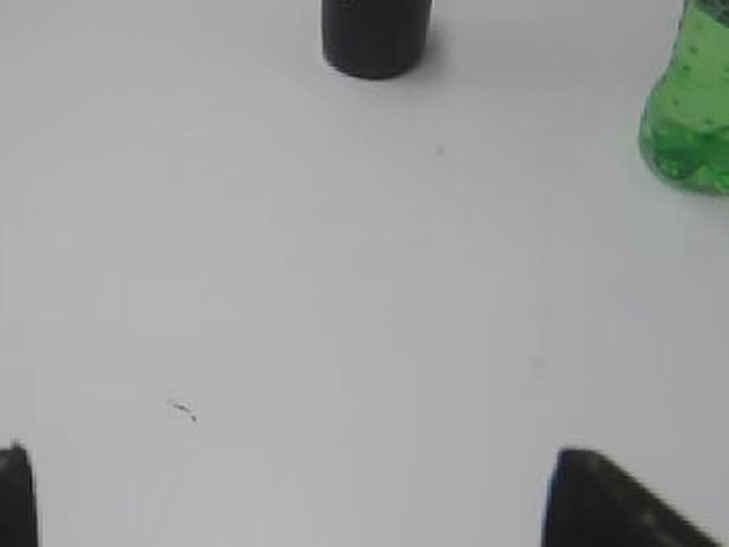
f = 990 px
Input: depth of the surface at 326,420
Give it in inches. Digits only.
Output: 15.1
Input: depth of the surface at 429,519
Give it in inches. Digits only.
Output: 14.2
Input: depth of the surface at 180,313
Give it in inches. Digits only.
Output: 16.2
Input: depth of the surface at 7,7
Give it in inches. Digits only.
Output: 21.4
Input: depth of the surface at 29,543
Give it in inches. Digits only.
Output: 4.4
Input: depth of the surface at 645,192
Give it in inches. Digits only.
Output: 19.3
